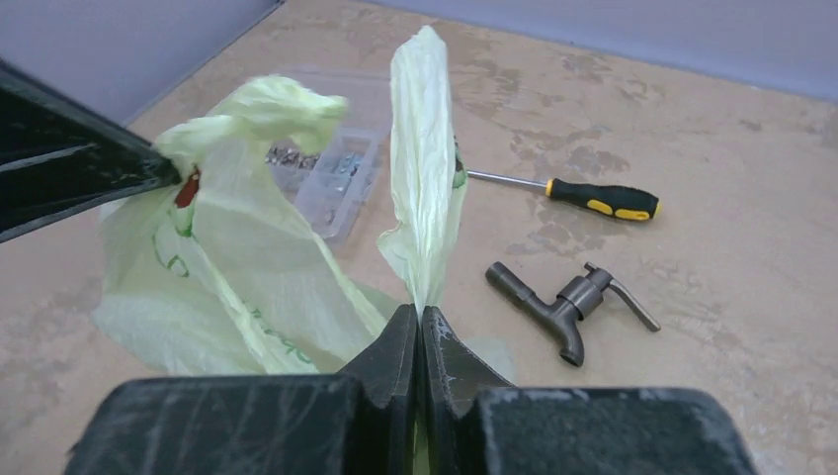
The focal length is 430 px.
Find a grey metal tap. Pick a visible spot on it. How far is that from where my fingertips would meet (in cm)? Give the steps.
Where the fingertips would meet: pixel (421, 319), depth ≈ 14.8 cm
Grey metal tap: pixel (577, 302), depth ≈ 34.1 cm
Ahead = object depth − fingertip depth = 34.1 − 14.8 = 19.3 cm
Right of the fingertips ≈ 12.2 cm
Down from the fingertips ≈ 2.1 cm
Distance = √(ahead² + right² + down²) = √(19.3² + 12.2² + 2.1²) = 22.9 cm
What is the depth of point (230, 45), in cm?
65.7
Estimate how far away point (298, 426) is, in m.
0.031
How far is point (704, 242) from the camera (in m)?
0.388
